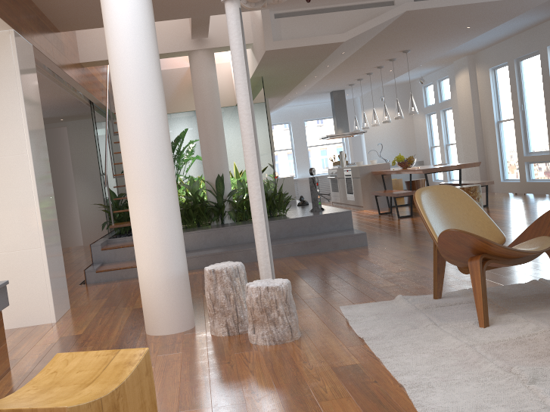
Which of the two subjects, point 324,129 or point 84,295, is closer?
point 84,295

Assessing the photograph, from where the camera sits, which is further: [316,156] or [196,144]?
[316,156]

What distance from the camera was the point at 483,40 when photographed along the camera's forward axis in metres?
11.6

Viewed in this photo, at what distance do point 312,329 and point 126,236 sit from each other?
510cm

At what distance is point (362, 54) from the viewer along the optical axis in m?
10.2

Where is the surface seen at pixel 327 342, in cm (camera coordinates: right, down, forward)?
(28, 74, 363)

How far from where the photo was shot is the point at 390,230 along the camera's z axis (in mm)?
8674

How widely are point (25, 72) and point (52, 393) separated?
152 inches

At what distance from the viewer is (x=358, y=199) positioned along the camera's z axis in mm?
13009

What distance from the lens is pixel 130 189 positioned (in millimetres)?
4266

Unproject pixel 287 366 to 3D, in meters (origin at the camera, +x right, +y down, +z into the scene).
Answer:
(0.06, 0.79, 3.28)

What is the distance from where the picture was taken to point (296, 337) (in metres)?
3.77

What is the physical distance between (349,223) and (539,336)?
486 cm

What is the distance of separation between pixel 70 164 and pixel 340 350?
10.2 meters

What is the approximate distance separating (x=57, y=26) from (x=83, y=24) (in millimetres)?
266

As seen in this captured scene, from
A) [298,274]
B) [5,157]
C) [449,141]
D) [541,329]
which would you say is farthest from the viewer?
[449,141]

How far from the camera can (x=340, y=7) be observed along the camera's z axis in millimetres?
7593

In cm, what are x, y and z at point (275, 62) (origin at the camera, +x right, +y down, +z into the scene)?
(1, -176, 823)

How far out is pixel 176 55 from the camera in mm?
8563

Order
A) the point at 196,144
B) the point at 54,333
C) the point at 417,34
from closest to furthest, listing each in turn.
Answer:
the point at 54,333, the point at 417,34, the point at 196,144

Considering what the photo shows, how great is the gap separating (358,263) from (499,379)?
3559 millimetres

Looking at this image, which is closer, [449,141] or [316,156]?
[449,141]

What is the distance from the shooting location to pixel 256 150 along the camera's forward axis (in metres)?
4.56
